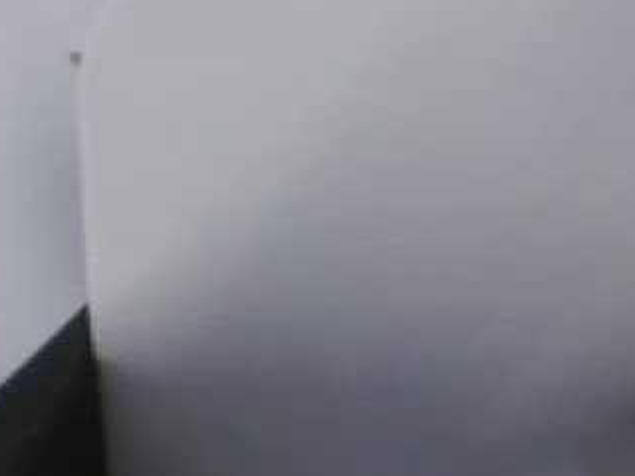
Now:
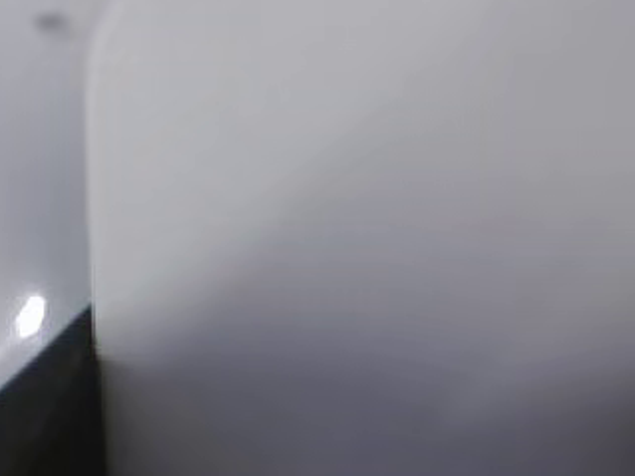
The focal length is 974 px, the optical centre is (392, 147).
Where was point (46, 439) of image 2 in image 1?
on the gripper
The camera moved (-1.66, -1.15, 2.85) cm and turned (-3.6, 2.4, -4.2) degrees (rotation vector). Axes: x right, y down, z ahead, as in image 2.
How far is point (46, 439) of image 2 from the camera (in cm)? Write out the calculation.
Same point in image 1: it moves with the camera, so can't triangulate
Estimated depth ≈ 8.6 cm
